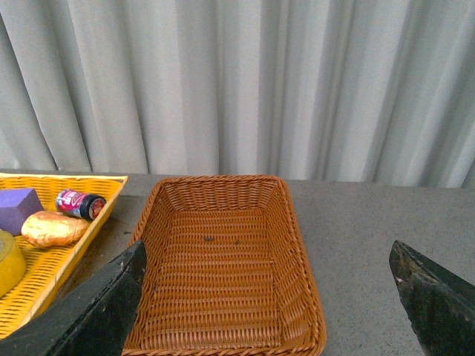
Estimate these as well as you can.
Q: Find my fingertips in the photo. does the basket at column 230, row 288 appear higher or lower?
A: lower
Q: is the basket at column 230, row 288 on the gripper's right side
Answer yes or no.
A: no
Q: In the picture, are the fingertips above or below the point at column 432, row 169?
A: below
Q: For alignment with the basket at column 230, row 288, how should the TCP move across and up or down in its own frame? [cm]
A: 1.9 centimeters left; 26.5 centimeters down
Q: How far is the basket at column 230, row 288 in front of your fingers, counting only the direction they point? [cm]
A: 20.4 centimeters
